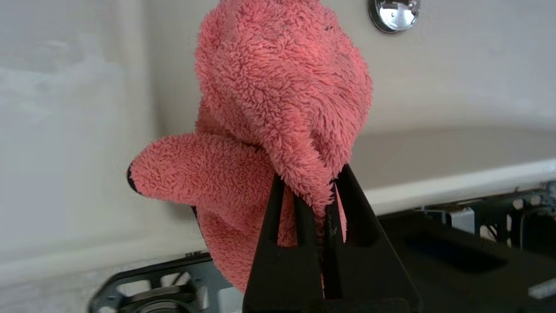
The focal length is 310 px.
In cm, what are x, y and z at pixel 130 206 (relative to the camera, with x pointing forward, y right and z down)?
(22.9, -10.9, 3.7)

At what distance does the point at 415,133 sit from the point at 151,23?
33.5 cm

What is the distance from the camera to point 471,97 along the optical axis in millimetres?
442

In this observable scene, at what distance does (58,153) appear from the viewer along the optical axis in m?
0.214

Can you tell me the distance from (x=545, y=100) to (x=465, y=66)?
0.422 ft

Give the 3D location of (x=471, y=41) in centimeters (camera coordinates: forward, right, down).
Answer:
(44.4, 27.8, -16.5)

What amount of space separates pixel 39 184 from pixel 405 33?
0.438 metres

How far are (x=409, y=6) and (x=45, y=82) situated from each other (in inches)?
16.18

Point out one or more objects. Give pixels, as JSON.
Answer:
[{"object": "towel", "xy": [282, 94]}]

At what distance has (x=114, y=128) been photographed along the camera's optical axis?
0.224 meters

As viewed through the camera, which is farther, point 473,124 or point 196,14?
point 473,124

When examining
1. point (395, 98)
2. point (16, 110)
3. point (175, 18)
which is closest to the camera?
point (16, 110)

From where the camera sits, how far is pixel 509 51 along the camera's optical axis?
0.450m

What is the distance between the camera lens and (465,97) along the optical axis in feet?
1.445

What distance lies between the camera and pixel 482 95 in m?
0.445

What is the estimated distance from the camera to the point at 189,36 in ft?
0.967

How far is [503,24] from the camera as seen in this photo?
448 mm
